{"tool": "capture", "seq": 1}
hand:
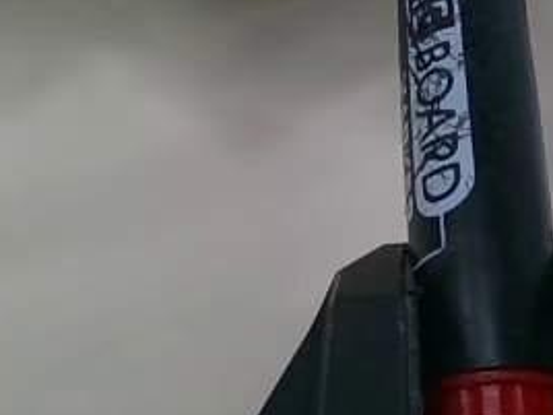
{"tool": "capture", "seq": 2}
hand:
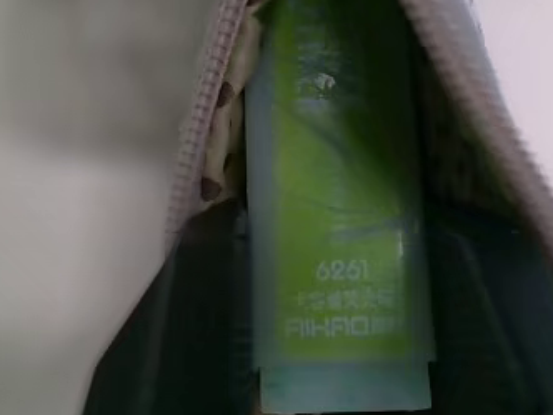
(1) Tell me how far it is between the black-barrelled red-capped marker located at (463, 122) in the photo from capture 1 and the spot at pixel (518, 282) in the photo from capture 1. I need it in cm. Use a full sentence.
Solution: From the black-barrelled red-capped marker located at (463, 122) in the photo from capture 1 to the spot at pixel (518, 282) in the photo from capture 1 it is 2.1 cm.
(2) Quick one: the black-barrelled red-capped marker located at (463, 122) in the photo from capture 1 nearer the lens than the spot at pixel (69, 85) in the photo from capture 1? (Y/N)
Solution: Y
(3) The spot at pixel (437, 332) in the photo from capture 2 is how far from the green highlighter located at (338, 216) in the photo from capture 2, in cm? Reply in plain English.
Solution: Straight-line distance, the green highlighter located at (338, 216) in the photo from capture 2 to the spot at pixel (437, 332) in the photo from capture 2: 1.9 cm.
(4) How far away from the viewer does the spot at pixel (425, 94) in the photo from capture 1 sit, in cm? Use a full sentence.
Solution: The camera depth at the spot at pixel (425, 94) in the photo from capture 1 is 9.9 cm.
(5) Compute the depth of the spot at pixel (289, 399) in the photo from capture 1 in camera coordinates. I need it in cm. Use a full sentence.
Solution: The camera depth at the spot at pixel (289, 399) in the photo from capture 1 is 6.9 cm.
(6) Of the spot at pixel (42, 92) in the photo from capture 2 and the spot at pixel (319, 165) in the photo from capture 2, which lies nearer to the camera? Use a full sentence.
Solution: Looking at the spot at pixel (42, 92) in the photo from capture 2 and the spot at pixel (319, 165) in the photo from capture 2, the camera sits closer to the spot at pixel (319, 165) in the photo from capture 2.
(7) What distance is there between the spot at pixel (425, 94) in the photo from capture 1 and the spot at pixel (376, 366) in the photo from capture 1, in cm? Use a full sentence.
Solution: Measured point to point, the spot at pixel (425, 94) in the photo from capture 1 and the spot at pixel (376, 366) in the photo from capture 1 are 4.3 cm apart.
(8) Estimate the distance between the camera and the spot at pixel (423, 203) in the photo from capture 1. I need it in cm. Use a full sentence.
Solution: Looking through the camera, the spot at pixel (423, 203) in the photo from capture 1 is about 9.4 cm away.
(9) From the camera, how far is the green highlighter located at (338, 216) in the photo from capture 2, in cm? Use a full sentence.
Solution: The camera sees the green highlighter located at (338, 216) in the photo from capture 2 at a depth of 8.8 cm.
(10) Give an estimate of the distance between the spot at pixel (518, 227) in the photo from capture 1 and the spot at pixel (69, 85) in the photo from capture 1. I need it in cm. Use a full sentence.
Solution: The actual distance between the spot at pixel (518, 227) in the photo from capture 1 and the spot at pixel (69, 85) in the photo from capture 1 is close to 13.8 cm.
